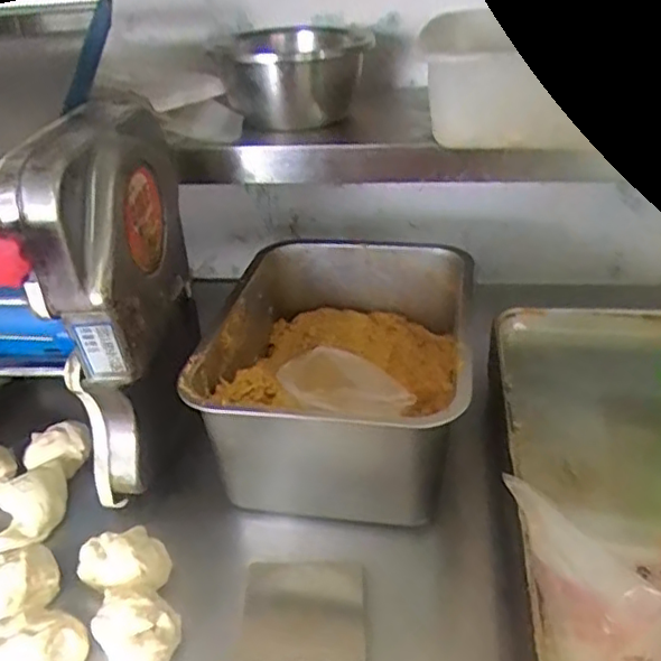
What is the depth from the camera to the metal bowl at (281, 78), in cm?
86.8
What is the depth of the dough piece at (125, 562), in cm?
60.9
